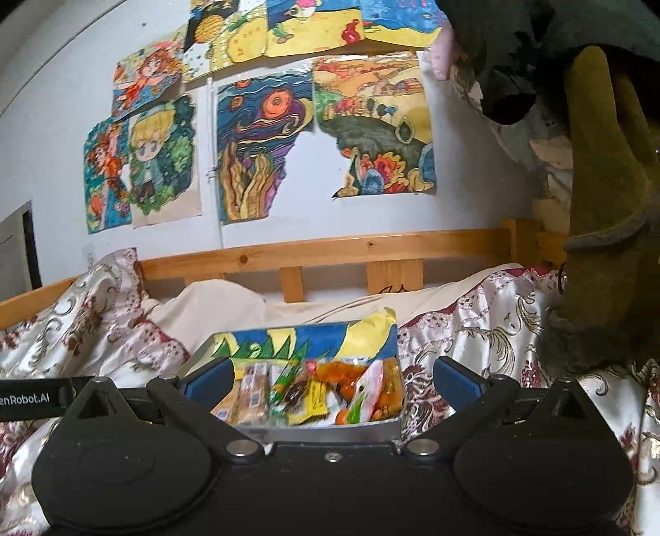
Prompt: Please compare the point at column 163, row 322 and the point at column 535, row 66 and say which is nearer to the camera.
Response: The point at column 535, row 66

Prompt: does the point at column 350, row 62 sit closer to the lens than the point at column 437, row 62 does
Response: No

Prompt: Of the point at column 269, row 403 and the point at column 215, row 302, which has the smaller depth?
Response: The point at column 269, row 403

